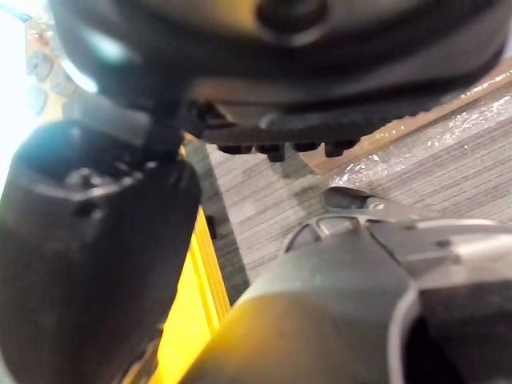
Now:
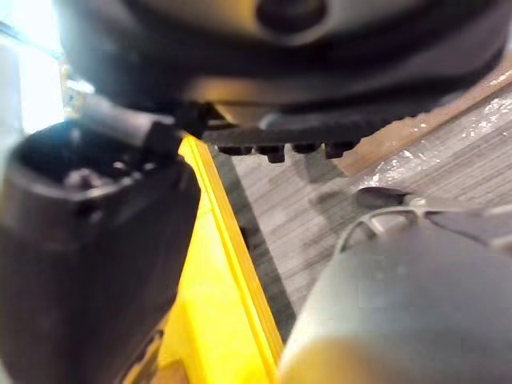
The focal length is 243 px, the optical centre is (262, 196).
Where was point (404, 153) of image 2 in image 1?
[373, 156]
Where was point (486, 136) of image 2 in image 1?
[448, 148]
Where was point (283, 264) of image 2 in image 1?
[249, 255]
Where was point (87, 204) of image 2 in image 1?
on the gripper
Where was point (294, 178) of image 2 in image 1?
[267, 171]
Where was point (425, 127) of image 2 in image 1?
[395, 134]
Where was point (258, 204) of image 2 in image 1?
[229, 194]
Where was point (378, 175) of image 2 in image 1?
[347, 176]
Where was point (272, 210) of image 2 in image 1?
[243, 201]
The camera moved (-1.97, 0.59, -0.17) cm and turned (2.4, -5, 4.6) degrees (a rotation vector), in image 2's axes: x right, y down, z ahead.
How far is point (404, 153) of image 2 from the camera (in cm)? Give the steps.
In image 1: (373, 156)
Lens distortion: small
Corrected for the turn = (373, 156) rotated by (-2.4, 5, -4.6) degrees = (395, 155)
Disparity in x = 395 - 404 = -9 px, too small to triangulate
Estimated depth ~ 53.3 cm
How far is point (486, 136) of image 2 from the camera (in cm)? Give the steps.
In image 1: (448, 148)
Lens distortion: small
Corrected for the turn = (448, 148) rotated by (-2.4, 5, -4.6) degrees = (478, 139)
Disparity in x = 478 - 486 = -8 px, too small to triangulate
Estimated depth ~ 47.4 cm
